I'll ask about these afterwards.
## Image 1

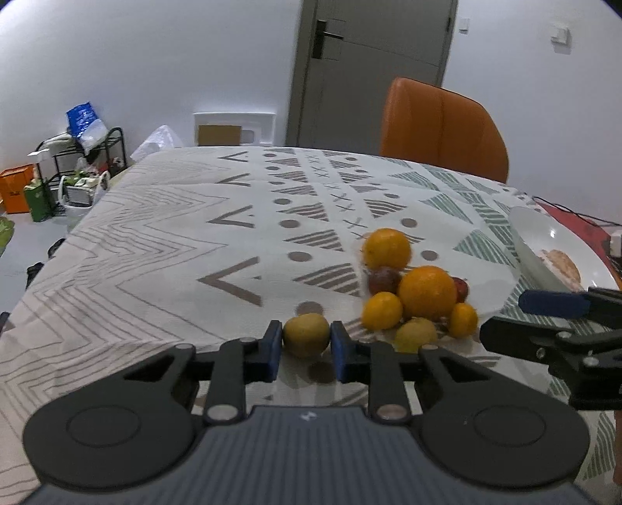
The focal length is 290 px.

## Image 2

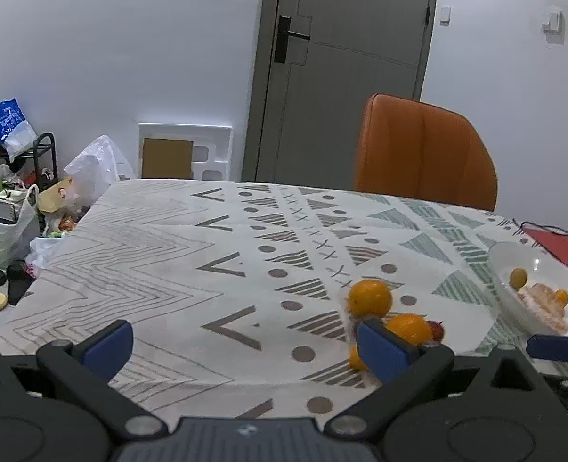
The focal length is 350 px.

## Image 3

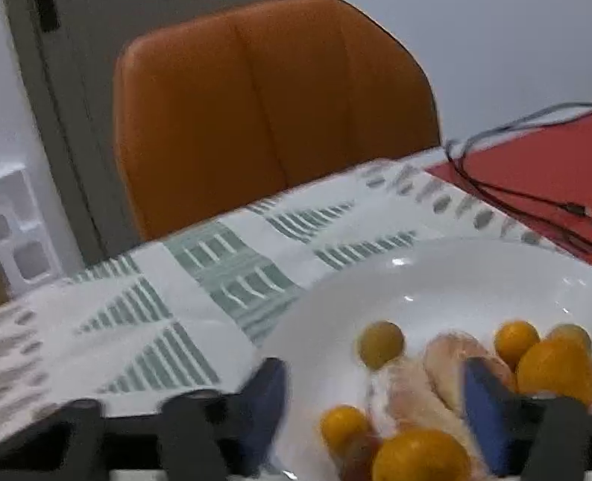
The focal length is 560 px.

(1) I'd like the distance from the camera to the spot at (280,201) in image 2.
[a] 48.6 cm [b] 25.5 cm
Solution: a
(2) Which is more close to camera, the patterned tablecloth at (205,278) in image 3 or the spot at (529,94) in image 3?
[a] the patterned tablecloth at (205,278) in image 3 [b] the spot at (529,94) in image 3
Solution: a
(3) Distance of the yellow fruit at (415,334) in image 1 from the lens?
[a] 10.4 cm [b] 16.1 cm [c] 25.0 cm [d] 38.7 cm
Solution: b
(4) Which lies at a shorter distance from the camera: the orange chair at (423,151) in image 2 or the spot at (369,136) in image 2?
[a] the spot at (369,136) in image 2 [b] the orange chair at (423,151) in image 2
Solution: a
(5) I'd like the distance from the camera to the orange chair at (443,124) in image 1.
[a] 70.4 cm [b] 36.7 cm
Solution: a
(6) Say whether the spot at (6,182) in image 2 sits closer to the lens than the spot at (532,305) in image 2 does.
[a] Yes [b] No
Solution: b
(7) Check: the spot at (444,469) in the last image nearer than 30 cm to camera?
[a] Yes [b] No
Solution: a
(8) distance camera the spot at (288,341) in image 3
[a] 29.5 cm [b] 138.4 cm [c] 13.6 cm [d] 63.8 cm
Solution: a
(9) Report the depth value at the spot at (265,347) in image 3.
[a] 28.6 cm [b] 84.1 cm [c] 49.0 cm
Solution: a
